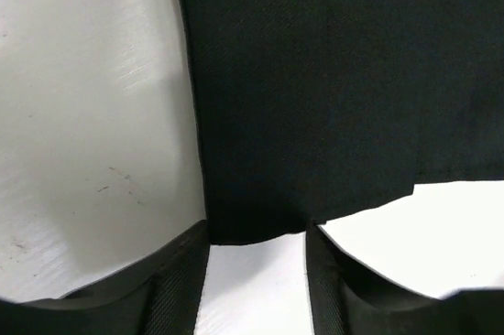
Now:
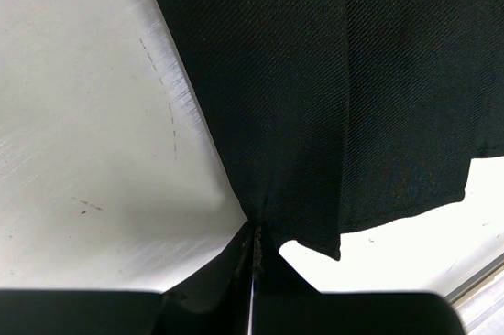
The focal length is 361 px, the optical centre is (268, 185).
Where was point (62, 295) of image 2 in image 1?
on the gripper
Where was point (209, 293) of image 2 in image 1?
on the gripper
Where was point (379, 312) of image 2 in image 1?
on the gripper
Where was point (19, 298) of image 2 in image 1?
on the gripper
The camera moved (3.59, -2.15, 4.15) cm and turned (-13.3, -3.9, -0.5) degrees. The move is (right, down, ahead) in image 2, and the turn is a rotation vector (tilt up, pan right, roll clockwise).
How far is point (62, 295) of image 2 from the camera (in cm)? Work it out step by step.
In image 1: it moves with the camera, so can't triangulate
Estimated depth ≈ 3.4 cm
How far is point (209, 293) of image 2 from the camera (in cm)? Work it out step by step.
In image 1: it moves with the camera, so can't triangulate
Estimated depth ≈ 7.6 cm
